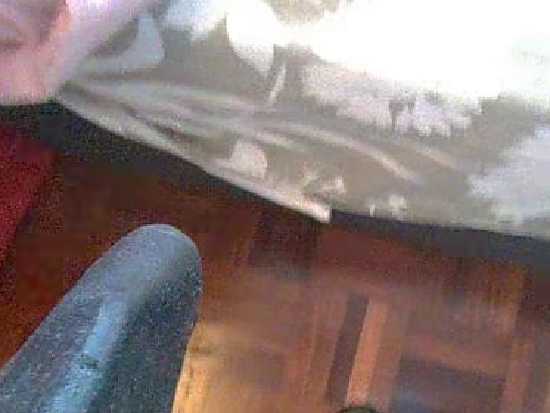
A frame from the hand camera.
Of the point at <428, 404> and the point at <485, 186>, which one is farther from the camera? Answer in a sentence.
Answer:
Between the point at <485, 186> and the point at <428, 404>, the more distant from the lens is the point at <428, 404>.
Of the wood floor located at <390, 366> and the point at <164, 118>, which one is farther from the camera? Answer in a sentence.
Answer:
Between the point at <164, 118> and the wood floor located at <390, 366>, the more distant from the lens is the wood floor located at <390, 366>.
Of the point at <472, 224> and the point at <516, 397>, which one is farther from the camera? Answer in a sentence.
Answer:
Between the point at <516, 397> and the point at <472, 224>, the more distant from the lens is the point at <516, 397>.
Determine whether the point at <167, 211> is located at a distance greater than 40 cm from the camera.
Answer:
Yep
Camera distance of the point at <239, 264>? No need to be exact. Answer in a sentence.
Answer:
The point at <239, 264> has a depth from the camera of 71 cm.
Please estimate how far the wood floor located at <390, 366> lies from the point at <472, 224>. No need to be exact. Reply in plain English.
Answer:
Straight-line distance, the wood floor located at <390, 366> to the point at <472, 224>: 27 cm.
